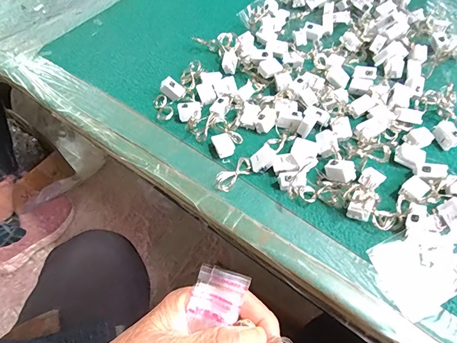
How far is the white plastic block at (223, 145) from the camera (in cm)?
37.1
